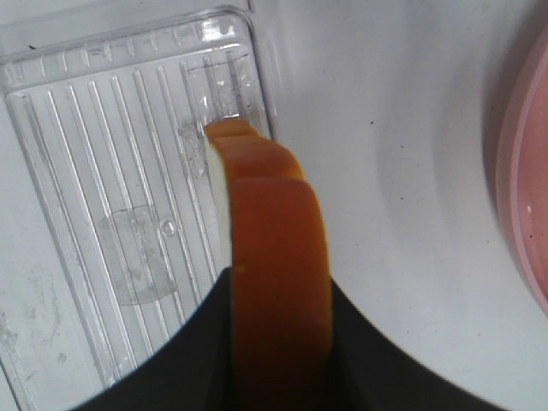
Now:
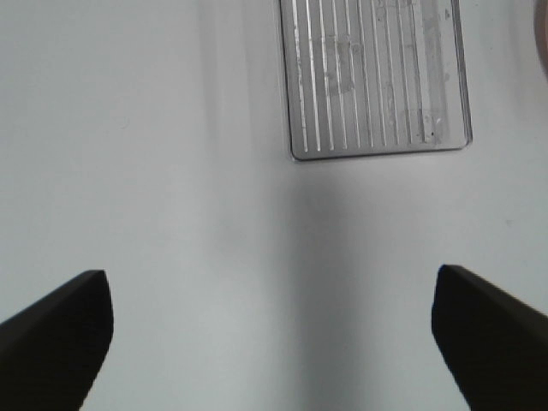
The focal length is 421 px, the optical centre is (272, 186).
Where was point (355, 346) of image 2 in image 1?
out of view
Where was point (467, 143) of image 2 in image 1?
hidden
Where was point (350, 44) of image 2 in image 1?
[157, 220]
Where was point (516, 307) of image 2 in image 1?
on the gripper
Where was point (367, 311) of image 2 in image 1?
out of view
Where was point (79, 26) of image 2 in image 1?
out of view
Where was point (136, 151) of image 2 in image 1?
out of view
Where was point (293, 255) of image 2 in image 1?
out of view
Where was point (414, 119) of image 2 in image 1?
hidden
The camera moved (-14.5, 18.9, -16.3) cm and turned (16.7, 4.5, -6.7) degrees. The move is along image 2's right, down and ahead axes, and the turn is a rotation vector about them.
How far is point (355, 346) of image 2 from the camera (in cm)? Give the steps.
Match in image 1: out of view, so can't triangulate
Depth ≈ 34.1 cm
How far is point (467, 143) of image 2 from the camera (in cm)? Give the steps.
Match in image 1: hidden, so can't triangulate
Depth ≈ 35.6 cm
